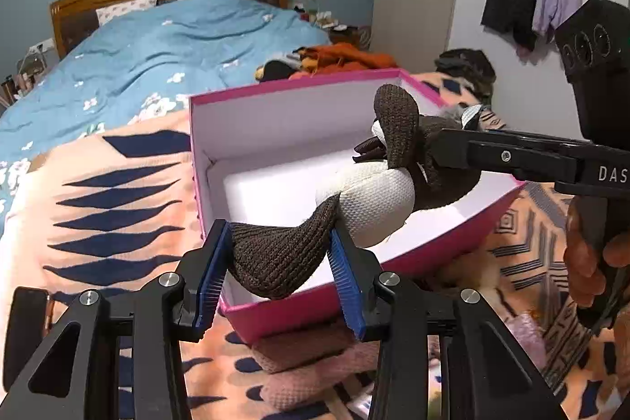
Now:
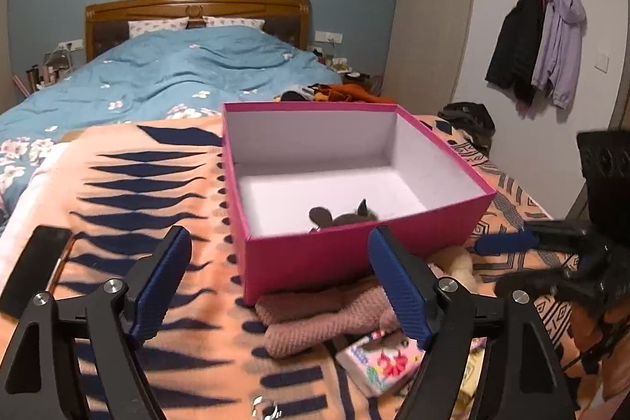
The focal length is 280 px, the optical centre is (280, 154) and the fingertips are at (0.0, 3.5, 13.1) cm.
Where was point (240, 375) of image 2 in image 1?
out of view
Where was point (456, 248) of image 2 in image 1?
[480, 254]
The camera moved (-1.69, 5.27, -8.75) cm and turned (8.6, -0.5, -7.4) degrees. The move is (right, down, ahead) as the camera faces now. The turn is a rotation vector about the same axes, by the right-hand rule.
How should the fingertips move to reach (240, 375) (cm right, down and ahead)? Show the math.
Same point in image 1: out of view, so can't triangulate
Depth by eye ≈ 17.8 cm
Right of the camera ≈ -3.4 cm
Down from the camera ≈ 18.5 cm
Offset = (right, down, depth) - fingertips = (-3.4, 18.5, 17.8) - (0.0, 3.5, 13.1) = (-3.4, 15.0, 4.7) cm
Is that point where the fingertips would close? no
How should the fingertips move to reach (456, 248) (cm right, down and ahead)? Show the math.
Same point in image 1: (480, 254)
Lens distortion: too large to triangulate
Depth by eye ≈ 26.5 cm
Right of the camera ≈ 20.3 cm
Down from the camera ≈ 10.9 cm
Offset = (right, down, depth) - fingertips = (20.3, 10.9, 26.5) - (0.0, 3.5, 13.1) = (20.3, 7.4, 13.4) cm
Is that point where the fingertips would close? no
